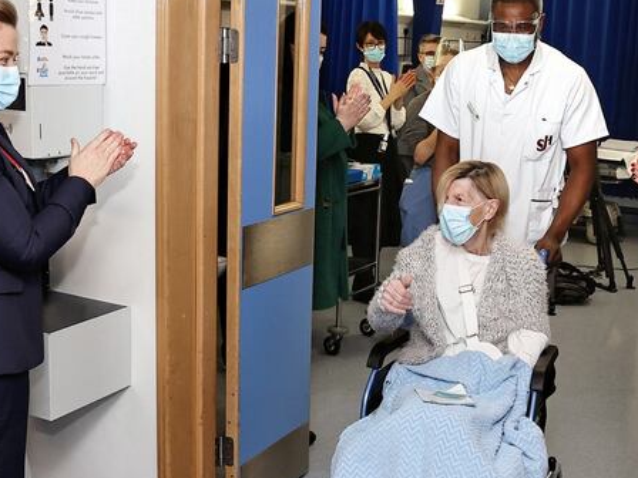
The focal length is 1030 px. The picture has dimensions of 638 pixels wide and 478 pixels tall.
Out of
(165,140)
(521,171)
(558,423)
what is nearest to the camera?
(165,140)

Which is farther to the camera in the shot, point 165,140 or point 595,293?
point 595,293

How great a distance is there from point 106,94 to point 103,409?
0.95 metres

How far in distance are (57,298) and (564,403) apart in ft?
7.77

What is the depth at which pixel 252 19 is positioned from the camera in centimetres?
298

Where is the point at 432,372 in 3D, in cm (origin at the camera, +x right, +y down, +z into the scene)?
(31, 37, 284)

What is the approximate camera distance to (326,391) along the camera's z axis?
4.46 metres

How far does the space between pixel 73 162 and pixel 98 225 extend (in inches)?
24.8

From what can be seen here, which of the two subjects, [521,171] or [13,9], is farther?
[521,171]

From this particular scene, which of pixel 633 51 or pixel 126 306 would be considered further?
pixel 633 51

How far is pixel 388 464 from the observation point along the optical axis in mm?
2580

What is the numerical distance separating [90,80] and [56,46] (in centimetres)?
15

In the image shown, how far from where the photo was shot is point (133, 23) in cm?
285

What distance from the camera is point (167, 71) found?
2785mm

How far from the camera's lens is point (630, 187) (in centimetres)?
968

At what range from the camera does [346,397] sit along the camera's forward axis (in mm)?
4403

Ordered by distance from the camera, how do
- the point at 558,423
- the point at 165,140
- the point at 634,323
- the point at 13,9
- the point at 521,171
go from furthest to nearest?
the point at 634,323, the point at 558,423, the point at 521,171, the point at 165,140, the point at 13,9

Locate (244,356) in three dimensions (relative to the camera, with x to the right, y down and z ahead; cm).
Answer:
(-23, 36, 314)

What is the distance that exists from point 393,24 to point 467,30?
7.04 ft

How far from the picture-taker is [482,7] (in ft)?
34.7

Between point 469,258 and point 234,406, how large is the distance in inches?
33.4

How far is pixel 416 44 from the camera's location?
9.33 metres

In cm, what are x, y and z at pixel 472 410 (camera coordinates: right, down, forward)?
(39, 44, 264)
